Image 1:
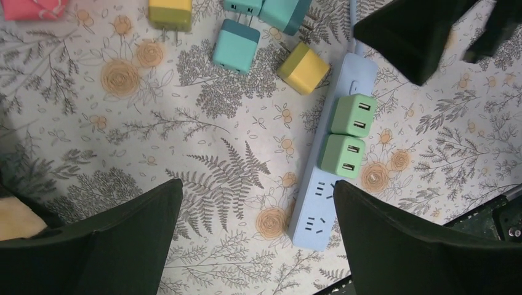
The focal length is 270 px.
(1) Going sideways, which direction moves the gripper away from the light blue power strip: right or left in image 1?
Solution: left
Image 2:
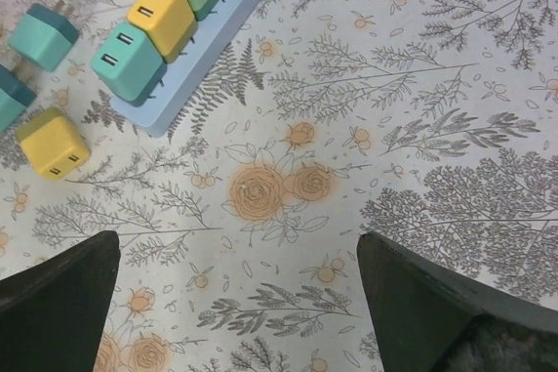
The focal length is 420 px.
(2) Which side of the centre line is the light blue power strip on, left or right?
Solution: left
